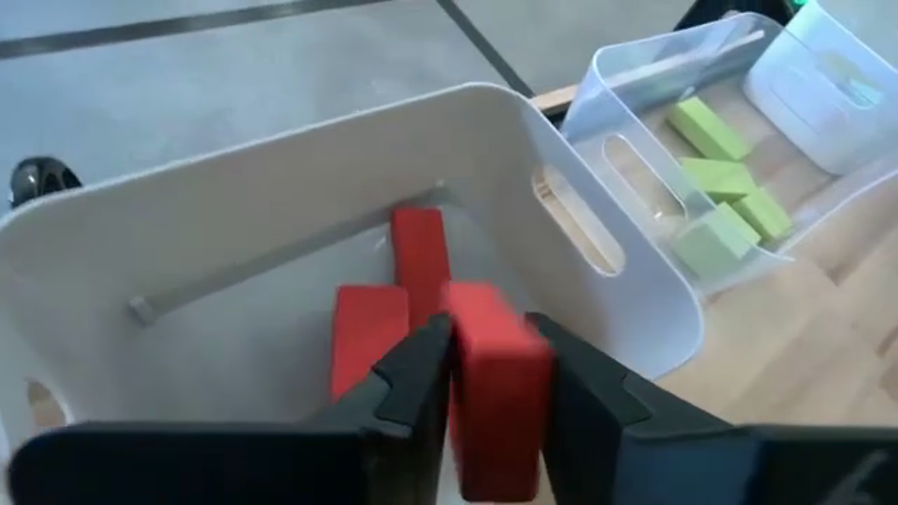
The yellow-green block at <699, 125> length? Roughly is fine. -> 60 mm
Tell me how far into the scene the yellow-green block at <699, 125> sits, measured from the camera. Roughly is fine. -> 333 mm
depth check: the red block at <503, 385> vs the white bin at <229, 236>, which is farther -> the white bin
The red block at <503, 385> to the yellow-green block at <699, 125>, how far? Roughly is fine. -> 329 mm
